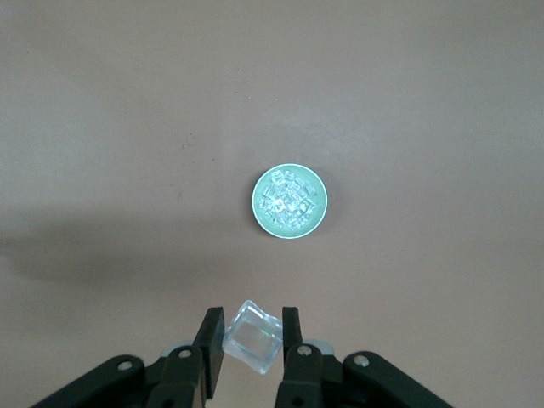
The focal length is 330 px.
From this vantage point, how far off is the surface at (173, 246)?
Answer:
Somewhere near 0.641 m.
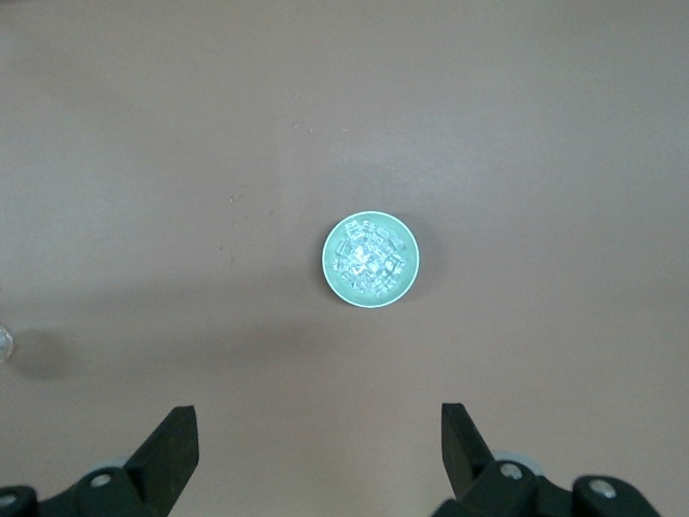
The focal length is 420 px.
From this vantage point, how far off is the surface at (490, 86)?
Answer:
Somewhere near 0.602 m.
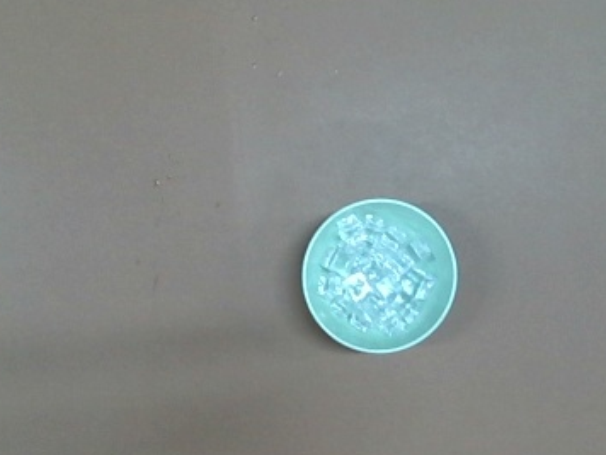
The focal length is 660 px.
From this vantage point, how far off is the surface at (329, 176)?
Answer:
Somewhere near 0.623 m.
